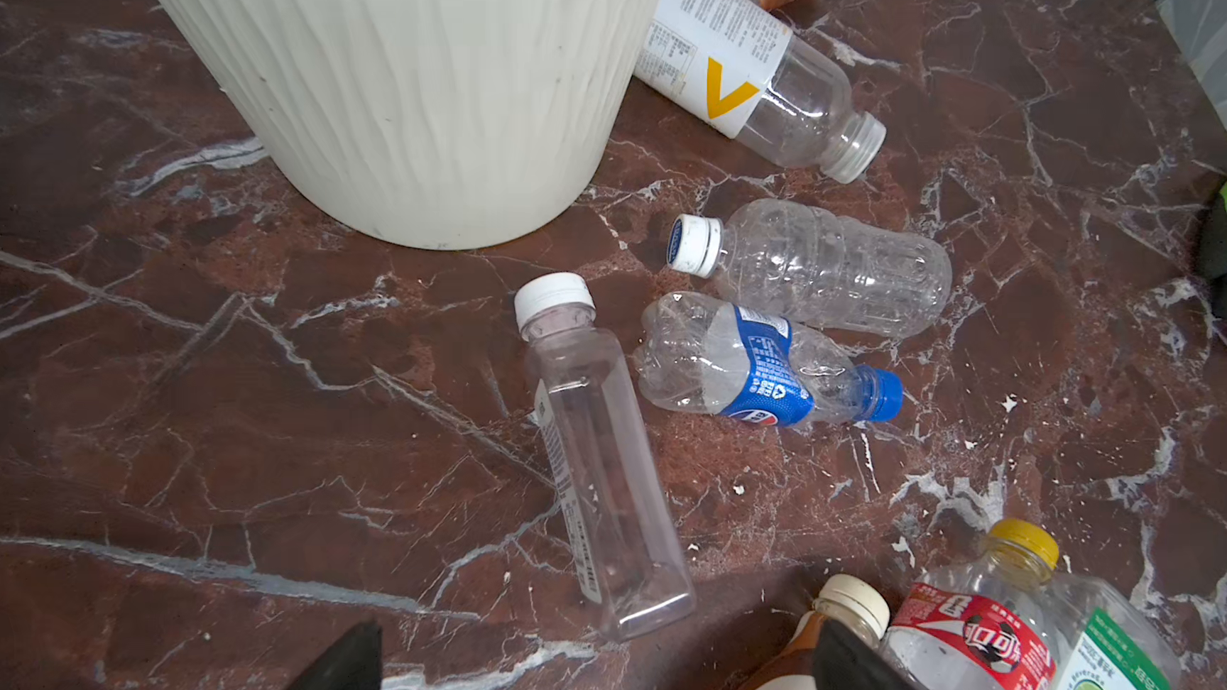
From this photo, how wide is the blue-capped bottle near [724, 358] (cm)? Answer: Something like 5.9 centimetres.
